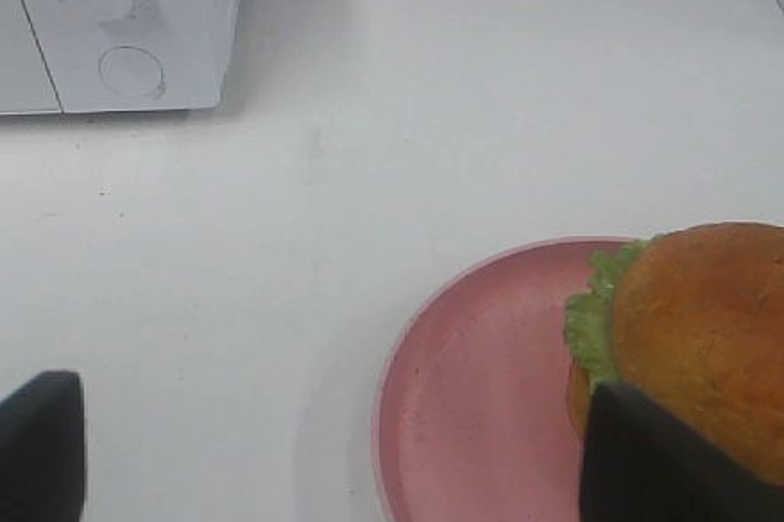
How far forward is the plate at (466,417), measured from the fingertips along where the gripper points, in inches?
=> About 9.2 in.
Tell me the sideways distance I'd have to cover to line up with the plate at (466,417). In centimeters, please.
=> Right by 5.9 cm.
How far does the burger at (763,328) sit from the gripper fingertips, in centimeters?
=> About 20.8 cm.
